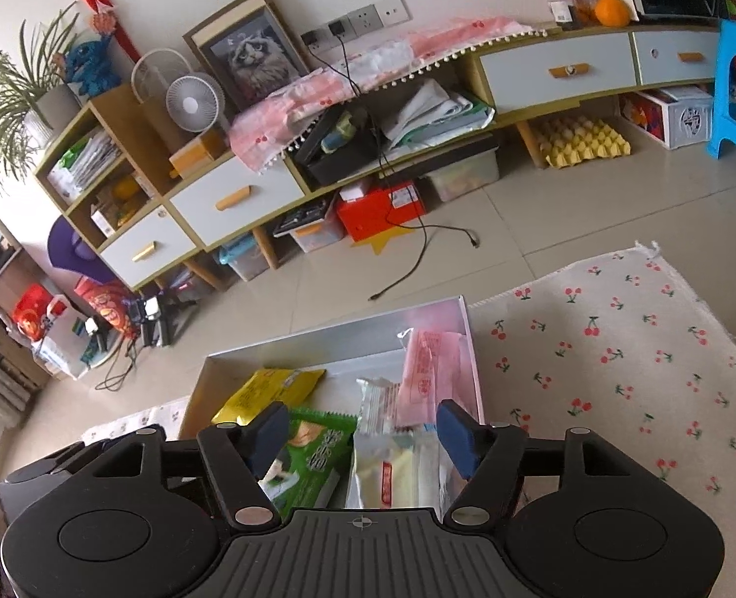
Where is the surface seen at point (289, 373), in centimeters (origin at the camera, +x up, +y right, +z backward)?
(-6.3, -6.7, -30.6)

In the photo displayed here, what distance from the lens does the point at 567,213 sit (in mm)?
790

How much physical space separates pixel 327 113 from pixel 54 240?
1103mm

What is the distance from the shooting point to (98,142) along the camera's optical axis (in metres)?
0.774

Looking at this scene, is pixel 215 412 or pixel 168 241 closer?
pixel 215 412

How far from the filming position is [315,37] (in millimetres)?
861

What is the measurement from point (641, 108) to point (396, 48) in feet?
2.644

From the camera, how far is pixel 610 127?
35.14 inches

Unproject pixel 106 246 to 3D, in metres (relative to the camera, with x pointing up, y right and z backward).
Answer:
(0.191, -0.875, -1.008)

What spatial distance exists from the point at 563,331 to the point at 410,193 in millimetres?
780

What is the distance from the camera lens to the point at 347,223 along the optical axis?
1015mm

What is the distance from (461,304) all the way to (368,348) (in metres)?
0.092

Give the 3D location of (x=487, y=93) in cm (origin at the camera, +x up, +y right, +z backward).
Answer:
(51.3, 29.5, -77.8)

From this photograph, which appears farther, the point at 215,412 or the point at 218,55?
the point at 218,55

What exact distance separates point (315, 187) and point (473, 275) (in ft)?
1.559

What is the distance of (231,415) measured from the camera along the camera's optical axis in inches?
10.34

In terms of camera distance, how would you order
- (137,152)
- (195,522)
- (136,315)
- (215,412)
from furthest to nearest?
(136,315) → (137,152) → (215,412) → (195,522)

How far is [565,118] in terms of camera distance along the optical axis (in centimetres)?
98.9

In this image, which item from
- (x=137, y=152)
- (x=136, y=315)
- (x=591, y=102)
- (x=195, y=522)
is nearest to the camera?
(x=195, y=522)

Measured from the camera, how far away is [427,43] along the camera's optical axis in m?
0.733

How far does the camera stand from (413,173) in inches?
36.61

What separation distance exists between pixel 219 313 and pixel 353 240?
1.645ft

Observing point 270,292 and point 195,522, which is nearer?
point 195,522
